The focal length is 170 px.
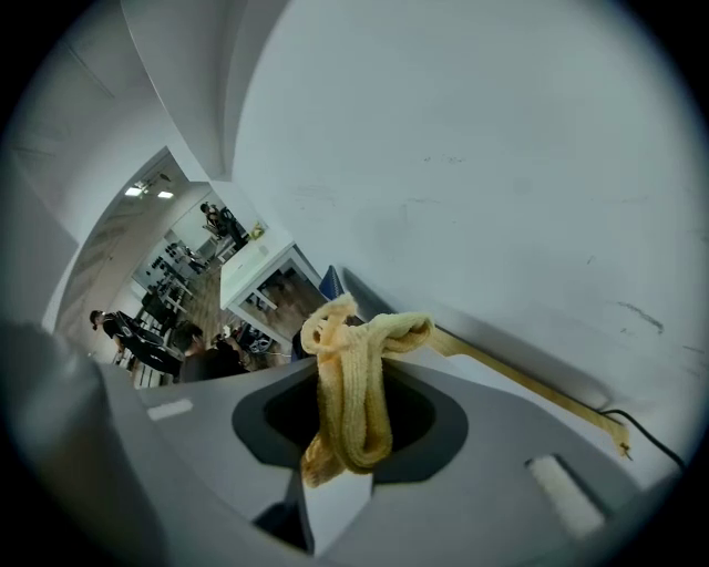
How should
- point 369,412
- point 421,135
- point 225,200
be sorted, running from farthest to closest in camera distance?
point 225,200
point 421,135
point 369,412

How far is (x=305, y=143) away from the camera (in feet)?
0.801

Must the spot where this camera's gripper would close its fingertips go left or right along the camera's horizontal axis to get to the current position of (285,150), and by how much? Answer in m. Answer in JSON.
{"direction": "left", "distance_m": 0.144}

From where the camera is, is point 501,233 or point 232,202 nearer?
point 501,233

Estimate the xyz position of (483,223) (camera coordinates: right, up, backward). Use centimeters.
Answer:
(13.2, 5.7, -14.2)

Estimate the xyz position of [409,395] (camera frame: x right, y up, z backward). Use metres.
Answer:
(0.027, -0.057, -0.070)

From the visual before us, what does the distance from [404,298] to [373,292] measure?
0.535 ft

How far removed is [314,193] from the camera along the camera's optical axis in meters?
0.360

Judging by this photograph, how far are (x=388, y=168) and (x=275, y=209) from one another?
0.781 meters

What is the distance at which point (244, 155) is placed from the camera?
51.2 centimetres

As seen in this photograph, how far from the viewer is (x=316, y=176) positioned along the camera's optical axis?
0.302 metres

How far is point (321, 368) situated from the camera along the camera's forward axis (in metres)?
0.086

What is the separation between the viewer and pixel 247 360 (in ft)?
4.808

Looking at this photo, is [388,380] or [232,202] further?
[232,202]

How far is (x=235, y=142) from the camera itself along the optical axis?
1.552 ft

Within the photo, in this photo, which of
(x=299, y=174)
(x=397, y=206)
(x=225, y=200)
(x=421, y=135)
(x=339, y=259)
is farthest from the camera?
(x=225, y=200)

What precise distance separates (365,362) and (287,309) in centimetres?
188.2

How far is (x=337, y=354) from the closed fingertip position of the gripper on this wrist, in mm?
22

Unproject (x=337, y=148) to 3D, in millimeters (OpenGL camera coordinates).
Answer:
(-25, 191, -210)

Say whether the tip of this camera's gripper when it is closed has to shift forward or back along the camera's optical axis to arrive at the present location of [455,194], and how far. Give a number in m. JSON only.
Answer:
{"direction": "forward", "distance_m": 0.038}

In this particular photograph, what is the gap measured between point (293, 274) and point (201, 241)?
385.6 cm

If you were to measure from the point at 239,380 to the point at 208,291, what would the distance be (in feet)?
15.688

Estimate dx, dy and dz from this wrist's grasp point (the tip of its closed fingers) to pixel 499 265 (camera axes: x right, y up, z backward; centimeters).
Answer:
(17.3, 6.9, -5.2)

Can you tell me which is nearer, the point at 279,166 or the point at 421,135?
the point at 421,135

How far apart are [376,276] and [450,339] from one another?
242 mm

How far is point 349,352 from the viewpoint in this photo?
0.087m

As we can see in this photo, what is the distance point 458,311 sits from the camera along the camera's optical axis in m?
0.282
